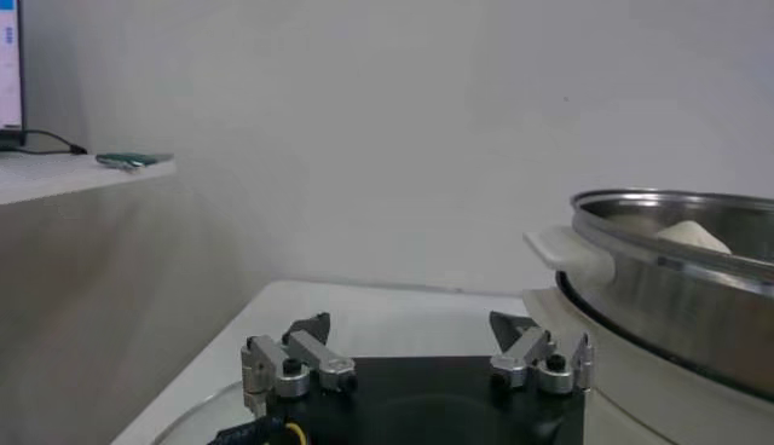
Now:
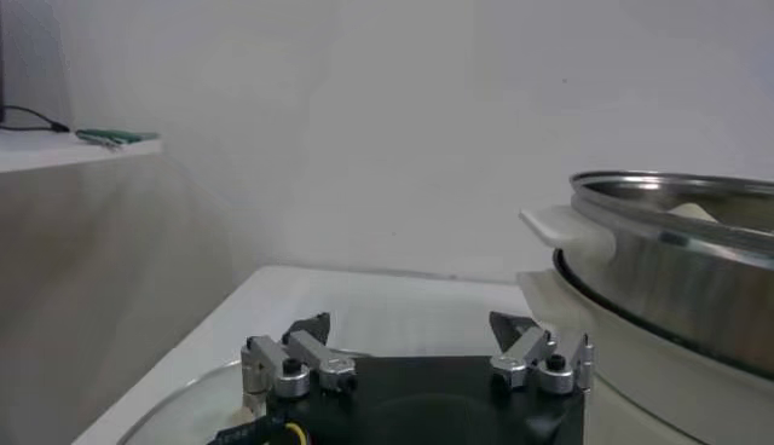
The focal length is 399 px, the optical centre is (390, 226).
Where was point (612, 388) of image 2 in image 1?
[615, 404]
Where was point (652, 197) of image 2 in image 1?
[653, 214]
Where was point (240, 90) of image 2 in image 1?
[249, 110]
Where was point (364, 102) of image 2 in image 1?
[370, 120]
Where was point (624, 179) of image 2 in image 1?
[624, 197]
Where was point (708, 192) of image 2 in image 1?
[707, 209]
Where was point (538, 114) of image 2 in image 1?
[540, 130]
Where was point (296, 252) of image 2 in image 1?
[305, 266]
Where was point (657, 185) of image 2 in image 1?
[657, 202]
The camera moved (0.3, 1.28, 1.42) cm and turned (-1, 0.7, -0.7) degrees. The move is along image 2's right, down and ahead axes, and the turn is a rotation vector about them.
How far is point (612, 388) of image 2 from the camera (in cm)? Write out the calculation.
Same point in image 1: (615, 404)
Lens distortion: small
Corrected for the turn = (615, 404) rotated by (1, -0.7, 0.7) degrees = (605, 397)
Shift in y = 397 − 388 = 9 px, too small to triangulate
Depth by eye ≈ 26.9 cm
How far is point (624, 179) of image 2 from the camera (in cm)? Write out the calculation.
Same point in image 1: (624, 197)
Lens distortion: small
Corrected for the turn = (624, 197) rotated by (1, -0.7, 0.7) degrees = (618, 193)
Shift in y = 193 − 179 = 14 px
Pixels from centre = 193 − 226 = -33 px
Depth = (focal length × move down − pixels from centre × move ahead) / shift = (399 × 1.28 − (-33) × 1.42) / 14 = (510.72 − (-46.86)) / 14 = 557.58 / 14 = 39.8 cm
